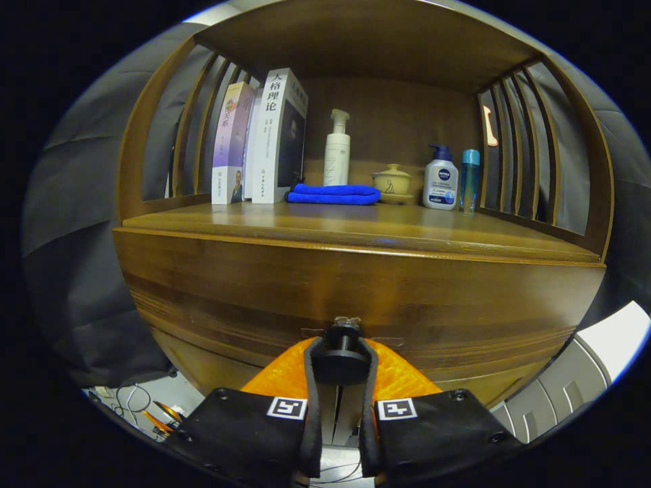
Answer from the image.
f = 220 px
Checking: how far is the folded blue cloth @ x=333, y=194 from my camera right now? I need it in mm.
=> 311 millimetres from the camera.
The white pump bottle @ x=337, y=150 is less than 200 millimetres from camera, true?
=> No
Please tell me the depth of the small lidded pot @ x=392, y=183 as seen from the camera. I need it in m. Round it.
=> Maybe 0.35 metres.
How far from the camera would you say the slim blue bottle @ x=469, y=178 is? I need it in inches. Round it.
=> 13 inches.
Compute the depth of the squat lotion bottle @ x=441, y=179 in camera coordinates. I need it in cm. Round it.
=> Approximately 34 centimetres.
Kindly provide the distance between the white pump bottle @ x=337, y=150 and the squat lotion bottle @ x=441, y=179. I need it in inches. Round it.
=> 7 inches or so.
